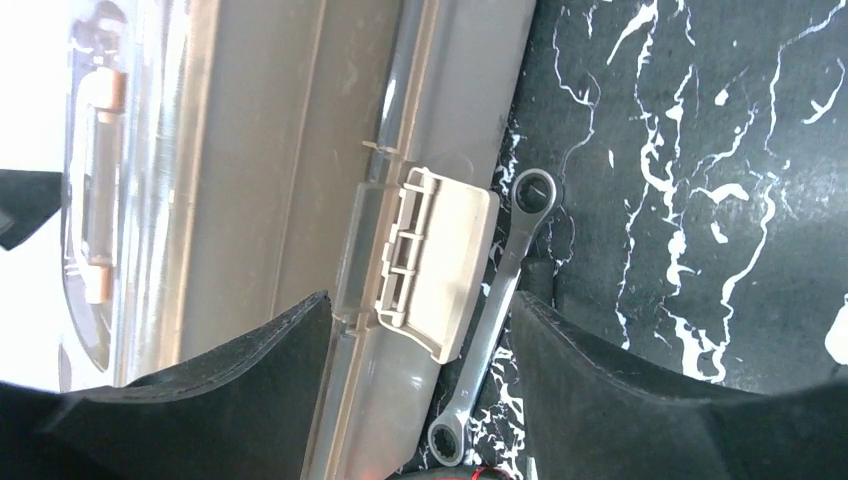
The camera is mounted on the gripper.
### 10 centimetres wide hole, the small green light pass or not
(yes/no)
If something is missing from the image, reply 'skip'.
skip

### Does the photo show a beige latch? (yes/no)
Yes

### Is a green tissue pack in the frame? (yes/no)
No

